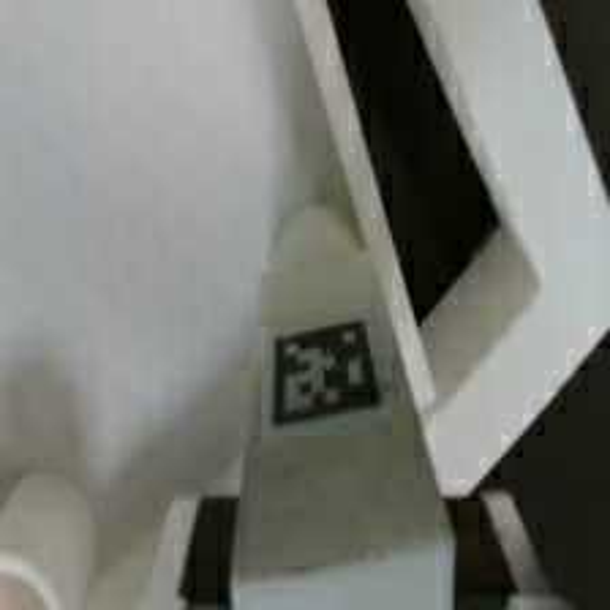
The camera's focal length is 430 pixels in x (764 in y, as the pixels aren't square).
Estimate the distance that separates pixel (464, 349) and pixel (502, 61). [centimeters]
5 centimeters
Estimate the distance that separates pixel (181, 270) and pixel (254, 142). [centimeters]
4 centimeters
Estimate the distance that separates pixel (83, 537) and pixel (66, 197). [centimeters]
7 centimeters
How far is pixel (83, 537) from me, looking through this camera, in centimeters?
16 centimeters
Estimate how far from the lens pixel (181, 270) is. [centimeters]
15 centimeters
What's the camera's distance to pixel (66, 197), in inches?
5 inches
